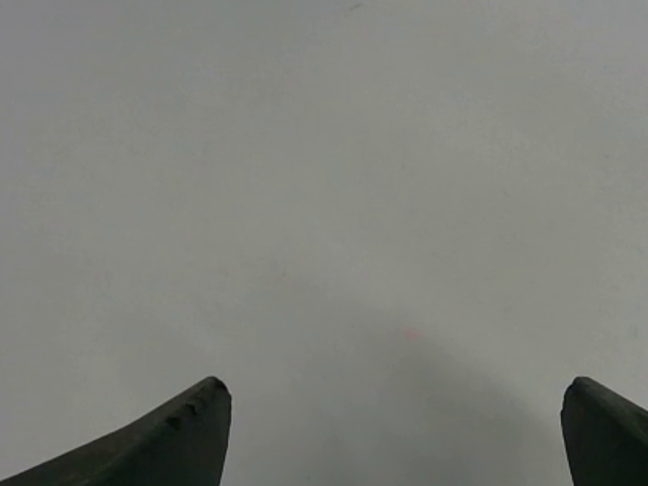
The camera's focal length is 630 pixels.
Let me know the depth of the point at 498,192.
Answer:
The point at 498,192 sits about 291 millimeters away.
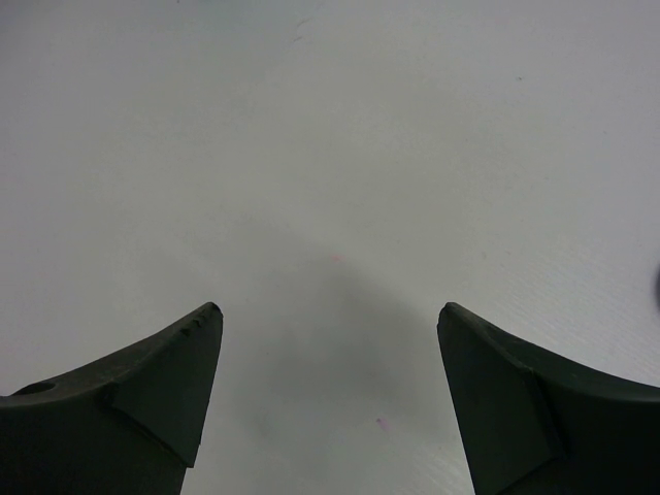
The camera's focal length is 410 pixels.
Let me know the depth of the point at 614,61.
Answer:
The point at 614,61 sits about 276 millimeters away.
